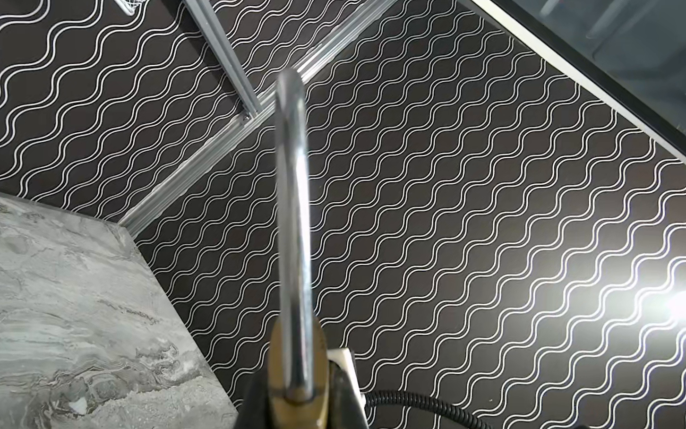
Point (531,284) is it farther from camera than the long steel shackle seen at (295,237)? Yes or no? Yes
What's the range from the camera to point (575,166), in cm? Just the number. 68.5
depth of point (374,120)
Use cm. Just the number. 74.4
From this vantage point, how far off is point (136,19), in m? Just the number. 0.421
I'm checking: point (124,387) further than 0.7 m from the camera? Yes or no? No
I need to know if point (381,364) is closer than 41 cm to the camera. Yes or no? No
